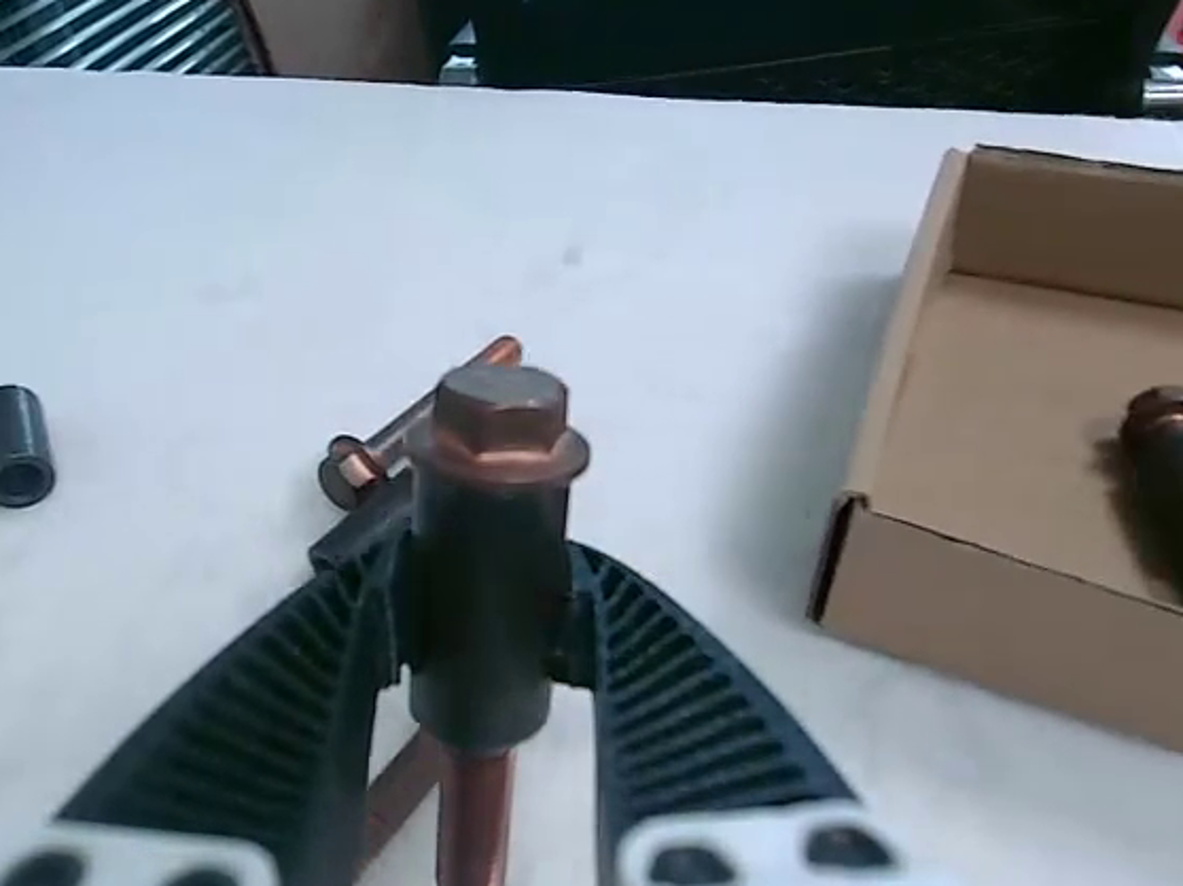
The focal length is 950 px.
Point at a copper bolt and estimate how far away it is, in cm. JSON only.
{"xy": [473, 789], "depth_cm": 13.5}
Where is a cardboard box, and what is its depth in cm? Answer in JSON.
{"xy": [982, 560], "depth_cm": 17.6}
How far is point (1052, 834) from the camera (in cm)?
18.1
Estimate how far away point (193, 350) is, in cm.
32.2
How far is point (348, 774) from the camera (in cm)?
9.6
